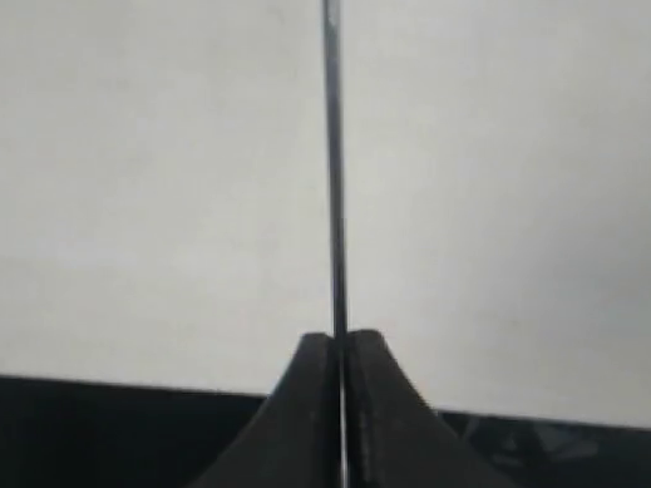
hey which is further back, the spot at column 49, row 333 or the spot at column 0, row 4 Answer: The spot at column 49, row 333.
hey which is further back, the spot at column 307, row 423 or the spot at column 38, row 104 Answer: The spot at column 38, row 104.
hey which is further back, the spot at column 380, row 102 or the spot at column 67, row 289 Answer: The spot at column 67, row 289.
Depth reading at the spot at column 310, row 82, in cm? Round it. Answer: Around 17 cm.
how far is the spot at column 38, row 104 from the spot at column 310, row 82 in real life
I need it in cm. Round it. Answer: Around 8 cm.
